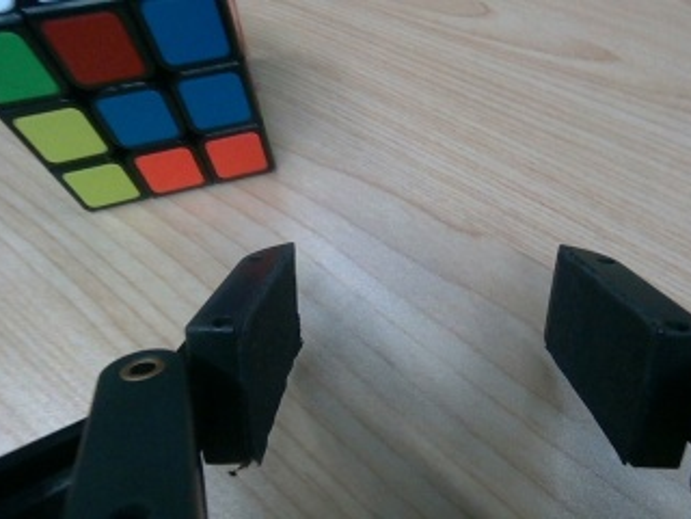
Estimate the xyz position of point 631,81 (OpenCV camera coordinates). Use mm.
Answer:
(97, -61, 152)

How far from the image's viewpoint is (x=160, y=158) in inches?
4.97

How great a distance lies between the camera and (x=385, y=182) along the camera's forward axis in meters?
0.137

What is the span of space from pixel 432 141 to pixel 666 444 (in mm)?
103

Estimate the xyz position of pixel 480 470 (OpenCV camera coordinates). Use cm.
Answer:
(2.8, 4.4, 9.6)

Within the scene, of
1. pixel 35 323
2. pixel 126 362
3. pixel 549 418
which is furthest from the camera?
pixel 35 323

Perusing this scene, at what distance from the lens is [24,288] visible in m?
0.127

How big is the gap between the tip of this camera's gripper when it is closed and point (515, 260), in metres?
0.031

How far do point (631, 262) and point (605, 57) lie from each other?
3.38 inches

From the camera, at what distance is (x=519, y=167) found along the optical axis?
0.136 m

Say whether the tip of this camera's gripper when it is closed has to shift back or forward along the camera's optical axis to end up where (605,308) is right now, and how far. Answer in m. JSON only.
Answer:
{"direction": "back", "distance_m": 0.039}

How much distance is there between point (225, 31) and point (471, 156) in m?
0.076

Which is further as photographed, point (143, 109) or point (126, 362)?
point (143, 109)

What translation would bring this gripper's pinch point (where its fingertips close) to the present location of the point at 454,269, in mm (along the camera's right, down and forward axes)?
(12, -6, 9)

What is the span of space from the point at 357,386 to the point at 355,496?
0.89 inches

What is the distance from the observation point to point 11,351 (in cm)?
11.8

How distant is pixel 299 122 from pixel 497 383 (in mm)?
100

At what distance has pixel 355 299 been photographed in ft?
0.388

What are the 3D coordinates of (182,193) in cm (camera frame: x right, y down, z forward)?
(-4.7, -1.9, 14.0)

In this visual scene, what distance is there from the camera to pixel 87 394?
11.1 cm

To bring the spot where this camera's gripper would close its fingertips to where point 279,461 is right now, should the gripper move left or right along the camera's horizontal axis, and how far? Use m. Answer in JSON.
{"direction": "left", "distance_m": 0.030}

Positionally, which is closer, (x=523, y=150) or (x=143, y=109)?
(x=143, y=109)

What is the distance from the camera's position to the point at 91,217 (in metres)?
0.138

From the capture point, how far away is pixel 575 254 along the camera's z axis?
8.3 centimetres

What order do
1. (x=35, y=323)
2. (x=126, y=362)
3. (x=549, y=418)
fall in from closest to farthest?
(x=126, y=362) → (x=549, y=418) → (x=35, y=323)

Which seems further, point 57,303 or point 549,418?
point 57,303
